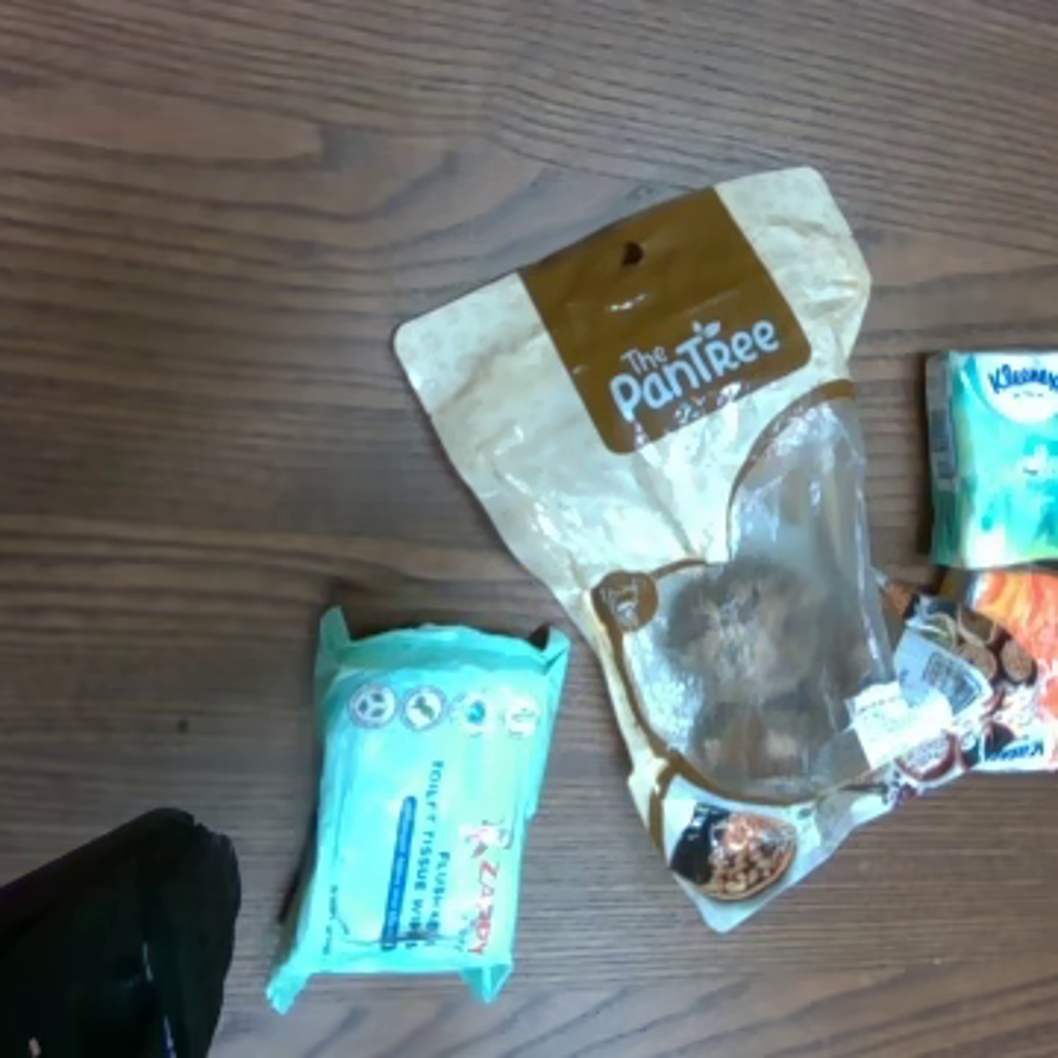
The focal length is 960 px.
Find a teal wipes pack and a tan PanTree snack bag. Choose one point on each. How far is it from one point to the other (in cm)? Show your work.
Teal wipes pack: pixel (439, 695), depth: about 29.3 cm
Tan PanTree snack bag: pixel (633, 386), depth: about 28.5 cm
Offset in the image plane: about 11.1 cm
Depth offset = 29.3 - 28.5 = 0.8 cm
Straight-line distance = sqrt(offset in the image plane^2 + depth offset^2) = sqrt(11.1^2 + 0.8^2) = 11.1 cm
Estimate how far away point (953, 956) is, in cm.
39.1
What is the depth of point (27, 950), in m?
0.070
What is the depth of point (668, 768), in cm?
31.9
